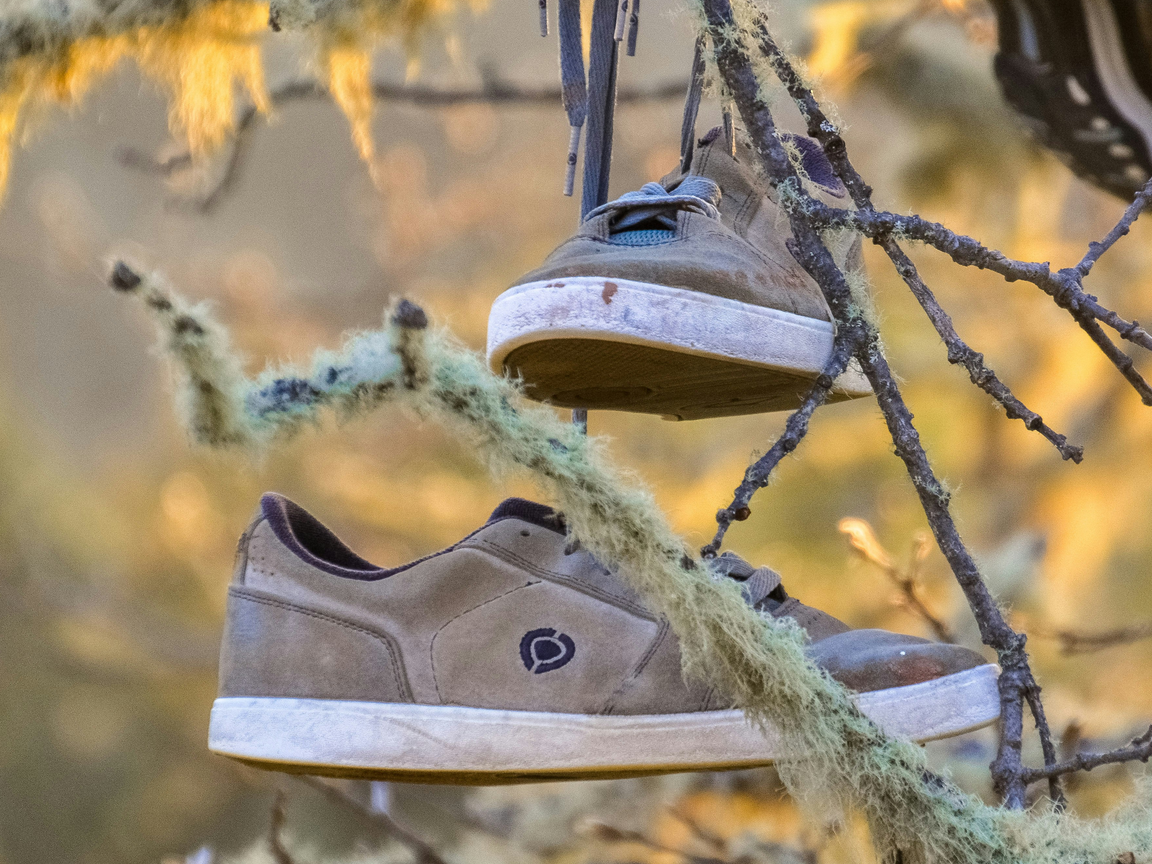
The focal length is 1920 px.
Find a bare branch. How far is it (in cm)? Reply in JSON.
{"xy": [899, 255], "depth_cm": 71.7}
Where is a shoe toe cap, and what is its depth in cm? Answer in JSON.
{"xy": [888, 659], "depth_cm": 73.8}
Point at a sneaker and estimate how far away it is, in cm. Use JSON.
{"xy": [515, 665], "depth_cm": 74.2}
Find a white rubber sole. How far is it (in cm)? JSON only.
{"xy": [547, 736], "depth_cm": 72.9}
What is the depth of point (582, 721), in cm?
73.2
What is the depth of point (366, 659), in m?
0.745
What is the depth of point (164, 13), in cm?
99.0
